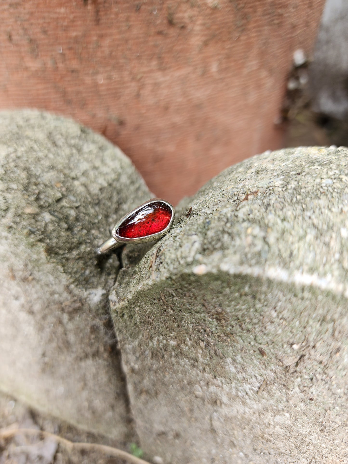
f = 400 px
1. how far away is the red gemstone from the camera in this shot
10.0 cm
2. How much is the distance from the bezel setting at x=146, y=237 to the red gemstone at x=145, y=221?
0.4 cm
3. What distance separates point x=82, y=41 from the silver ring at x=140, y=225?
5.9 cm
